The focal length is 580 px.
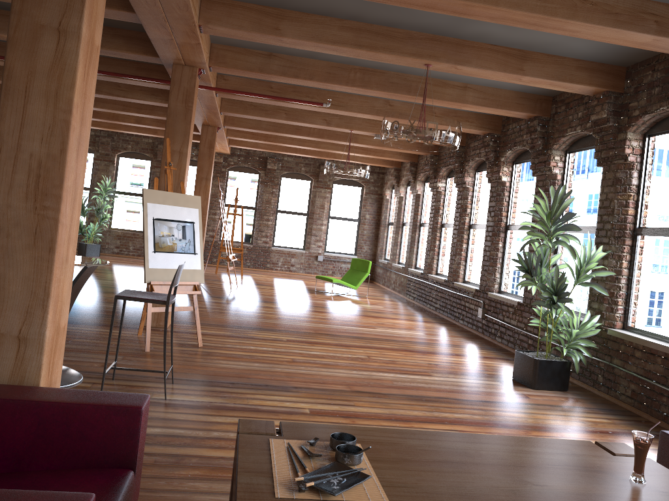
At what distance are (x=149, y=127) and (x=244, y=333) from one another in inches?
282

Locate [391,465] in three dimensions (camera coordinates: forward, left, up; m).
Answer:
(2.07, -0.20, -0.87)

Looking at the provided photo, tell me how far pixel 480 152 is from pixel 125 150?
9976 mm

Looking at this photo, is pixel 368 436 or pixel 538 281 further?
pixel 538 281

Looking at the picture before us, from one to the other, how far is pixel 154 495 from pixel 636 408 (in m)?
4.48

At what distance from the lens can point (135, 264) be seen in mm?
13837

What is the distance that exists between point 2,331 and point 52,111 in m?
0.93

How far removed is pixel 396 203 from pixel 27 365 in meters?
12.9

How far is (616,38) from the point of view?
4.56 metres

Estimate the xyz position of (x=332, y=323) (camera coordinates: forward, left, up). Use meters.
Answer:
(8.42, 0.03, -1.46)

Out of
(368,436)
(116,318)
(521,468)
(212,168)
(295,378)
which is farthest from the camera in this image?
(212,168)

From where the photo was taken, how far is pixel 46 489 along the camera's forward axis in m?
2.01

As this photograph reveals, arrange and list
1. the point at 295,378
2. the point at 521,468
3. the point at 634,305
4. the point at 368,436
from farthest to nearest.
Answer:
the point at 634,305 > the point at 295,378 > the point at 368,436 > the point at 521,468

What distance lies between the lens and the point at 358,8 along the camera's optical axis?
526 centimetres

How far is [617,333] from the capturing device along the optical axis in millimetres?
5723

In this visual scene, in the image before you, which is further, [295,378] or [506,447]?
[295,378]

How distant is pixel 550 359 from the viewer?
5983 millimetres

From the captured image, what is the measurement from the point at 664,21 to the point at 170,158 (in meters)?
4.68

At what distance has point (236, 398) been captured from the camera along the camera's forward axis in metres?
4.41

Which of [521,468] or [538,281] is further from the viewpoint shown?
[538,281]

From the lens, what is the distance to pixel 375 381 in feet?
17.8

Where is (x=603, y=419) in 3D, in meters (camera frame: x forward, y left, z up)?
(4.99, -2.32, -1.69)

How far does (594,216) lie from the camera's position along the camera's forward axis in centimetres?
665
